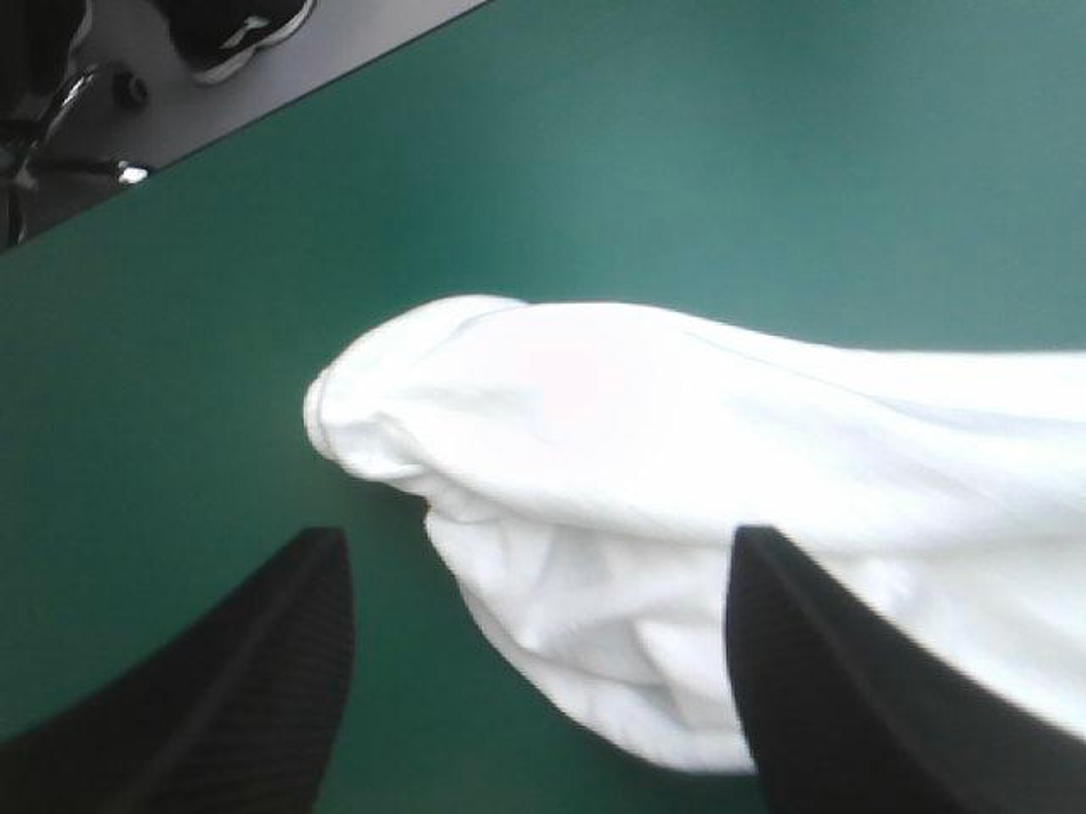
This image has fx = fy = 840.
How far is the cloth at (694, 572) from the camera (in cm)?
27.2
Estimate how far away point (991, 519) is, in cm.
24.5
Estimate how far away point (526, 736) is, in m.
0.284
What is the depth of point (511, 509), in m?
0.275
